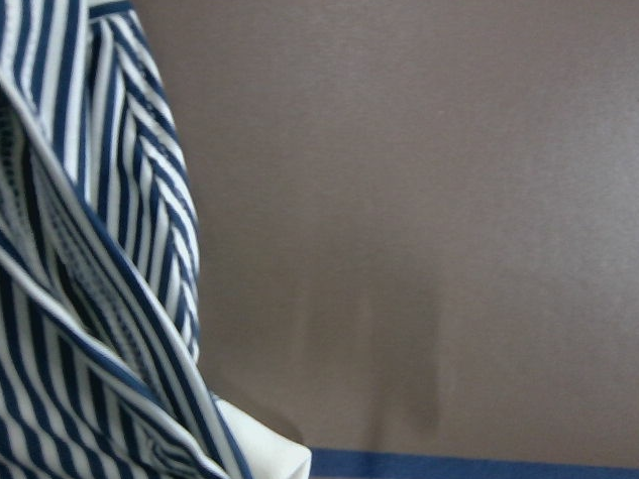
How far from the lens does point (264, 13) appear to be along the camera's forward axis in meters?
0.156

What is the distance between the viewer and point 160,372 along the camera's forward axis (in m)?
0.131

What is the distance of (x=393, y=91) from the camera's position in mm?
170

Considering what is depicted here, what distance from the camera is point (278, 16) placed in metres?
0.157

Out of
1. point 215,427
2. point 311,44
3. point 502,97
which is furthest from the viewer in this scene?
point 502,97

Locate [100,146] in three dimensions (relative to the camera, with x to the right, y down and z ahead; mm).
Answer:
(-66, -28, 141)

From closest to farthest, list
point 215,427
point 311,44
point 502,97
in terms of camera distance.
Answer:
point 215,427 < point 311,44 < point 502,97

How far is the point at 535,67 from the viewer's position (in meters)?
0.189

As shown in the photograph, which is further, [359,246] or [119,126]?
[359,246]

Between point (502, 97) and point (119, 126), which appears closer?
point (119, 126)

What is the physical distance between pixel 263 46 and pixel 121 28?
4.4cm

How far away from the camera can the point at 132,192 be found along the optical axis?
14.2 cm

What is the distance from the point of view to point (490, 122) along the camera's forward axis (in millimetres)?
182

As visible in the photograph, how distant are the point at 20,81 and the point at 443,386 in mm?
169

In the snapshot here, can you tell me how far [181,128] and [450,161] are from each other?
9.8cm

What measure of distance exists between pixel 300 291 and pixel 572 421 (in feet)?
0.425

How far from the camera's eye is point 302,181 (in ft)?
0.523

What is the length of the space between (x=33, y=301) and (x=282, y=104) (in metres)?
0.096

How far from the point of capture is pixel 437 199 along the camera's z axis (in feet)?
0.574

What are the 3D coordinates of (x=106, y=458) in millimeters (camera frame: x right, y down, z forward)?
(-61, 63, 134)

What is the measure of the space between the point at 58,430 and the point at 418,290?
12.2 centimetres

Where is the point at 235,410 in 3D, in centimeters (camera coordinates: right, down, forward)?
(-2.7, 5.5, 15.1)
